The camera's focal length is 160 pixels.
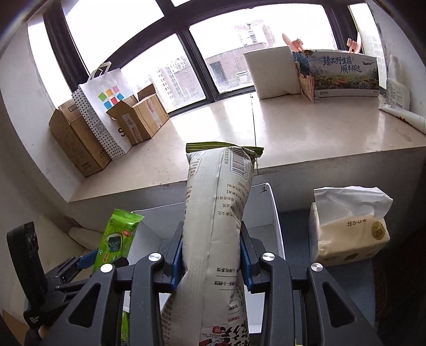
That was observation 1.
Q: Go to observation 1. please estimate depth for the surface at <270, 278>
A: Close to 2.5 inches.
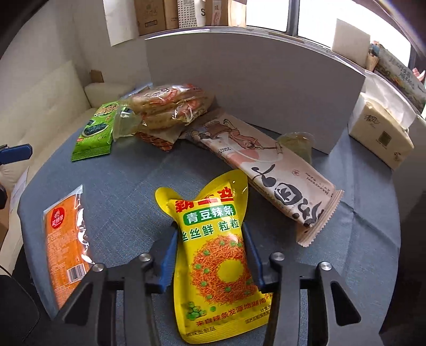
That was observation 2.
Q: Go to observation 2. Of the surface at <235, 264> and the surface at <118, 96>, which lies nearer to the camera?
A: The surface at <235, 264>, by the look of it.
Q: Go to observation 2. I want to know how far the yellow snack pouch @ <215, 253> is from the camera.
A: I'd say 3.8 inches.
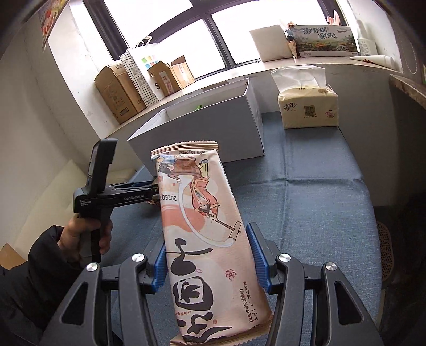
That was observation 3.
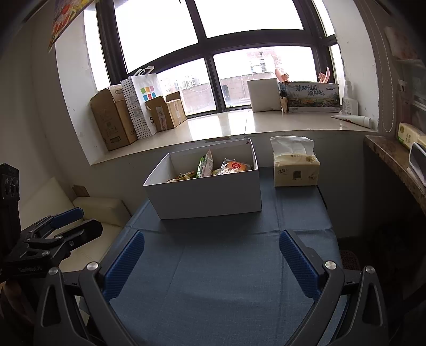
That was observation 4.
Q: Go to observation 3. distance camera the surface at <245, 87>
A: I'd estimate 14.8 inches.
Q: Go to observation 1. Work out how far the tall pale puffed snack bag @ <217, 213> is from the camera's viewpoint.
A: It's about 3.5 inches away.
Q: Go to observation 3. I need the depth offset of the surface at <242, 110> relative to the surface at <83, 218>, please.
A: 2.3 inches, approximately.
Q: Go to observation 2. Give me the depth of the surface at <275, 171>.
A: It's roughly 5.1 inches from the lens.
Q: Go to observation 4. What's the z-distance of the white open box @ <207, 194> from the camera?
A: Somewhere near 15.1 inches.
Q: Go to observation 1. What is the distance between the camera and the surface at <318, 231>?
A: 7.5 inches.
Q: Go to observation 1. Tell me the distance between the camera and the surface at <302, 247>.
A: 10.0 inches.
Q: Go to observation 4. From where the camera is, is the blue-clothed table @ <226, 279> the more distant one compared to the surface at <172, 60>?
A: No.
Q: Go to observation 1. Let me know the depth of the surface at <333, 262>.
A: Close to 7.2 inches.
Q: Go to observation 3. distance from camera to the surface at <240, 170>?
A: About 11.5 inches.
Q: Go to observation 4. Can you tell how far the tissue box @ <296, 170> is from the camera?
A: 15.9 inches or so.
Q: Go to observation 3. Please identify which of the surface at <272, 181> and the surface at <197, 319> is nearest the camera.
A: Going with the surface at <197, 319>.
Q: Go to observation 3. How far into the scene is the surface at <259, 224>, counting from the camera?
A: That's 7.8 inches.
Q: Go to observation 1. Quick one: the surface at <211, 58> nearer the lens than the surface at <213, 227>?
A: No.
